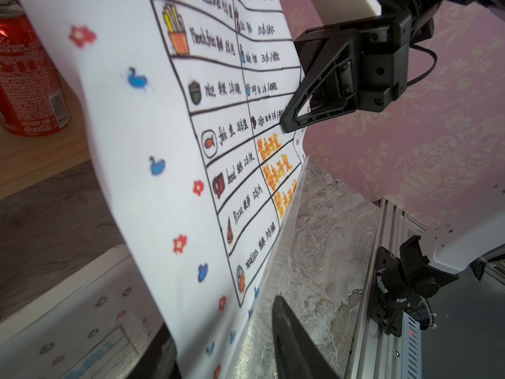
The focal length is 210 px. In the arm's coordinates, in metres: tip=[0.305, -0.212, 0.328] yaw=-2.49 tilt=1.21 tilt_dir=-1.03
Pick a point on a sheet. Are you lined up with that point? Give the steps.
Sheet: at (184, 74)
Where the gripper would land if lowered straight down: (228, 309)
Error right in the picture ≈ -0.036 m
Error up in the picture ≈ 0.054 m
Picture right, in the arm's axes = (cos(yaw), sin(yaw)) = (cos(-2.49), sin(-2.49)) = (-0.795, -0.606)
Picture up, in the arm's axes = (-sin(yaw), cos(yaw)) = (0.606, -0.795)
Move = error right × picture right + error up × picture up = -0.036 × (-0.795, -0.606) + 0.054 × (0.606, -0.795) = (0.061, -0.021) m
Goal = tip + move = (0.305, -0.212) + (0.061, -0.021) = (0.366, -0.233) m
Distance to move = √(0.061² + (-0.021)²) = 0.065 m
Lined up (within 0.02 m)? 0.065 ≥ 0.02, so no
